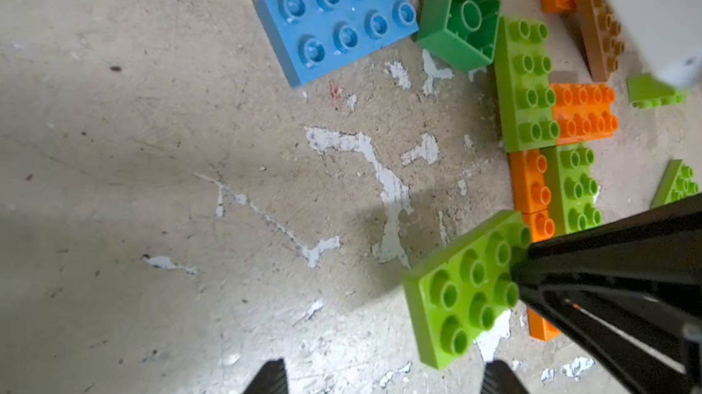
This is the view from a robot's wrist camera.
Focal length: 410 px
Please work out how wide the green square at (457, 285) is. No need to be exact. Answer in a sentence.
I'd say 3 centimetres.
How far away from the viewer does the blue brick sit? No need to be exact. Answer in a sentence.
I'd say 16 centimetres.
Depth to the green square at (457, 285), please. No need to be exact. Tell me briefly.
14 centimetres.
